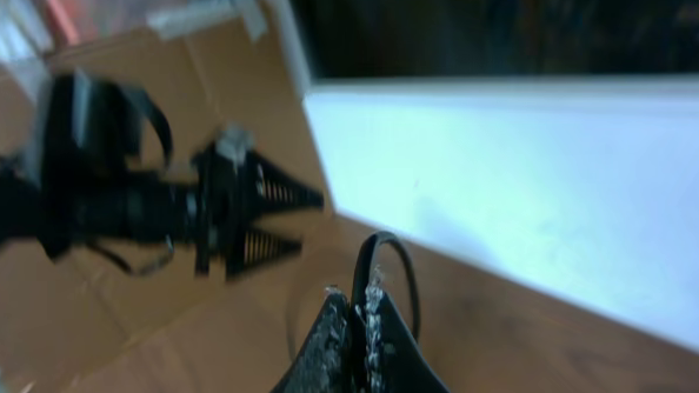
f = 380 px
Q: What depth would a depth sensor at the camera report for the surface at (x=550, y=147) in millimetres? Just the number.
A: 563
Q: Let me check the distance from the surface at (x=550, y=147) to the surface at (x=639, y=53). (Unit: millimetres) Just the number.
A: 167
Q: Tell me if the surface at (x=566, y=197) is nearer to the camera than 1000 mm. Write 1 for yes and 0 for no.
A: 1
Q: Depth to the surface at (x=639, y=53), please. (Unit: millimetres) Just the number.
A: 513
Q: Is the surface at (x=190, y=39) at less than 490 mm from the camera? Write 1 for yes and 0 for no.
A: 0
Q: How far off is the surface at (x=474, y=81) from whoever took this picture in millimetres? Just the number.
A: 679
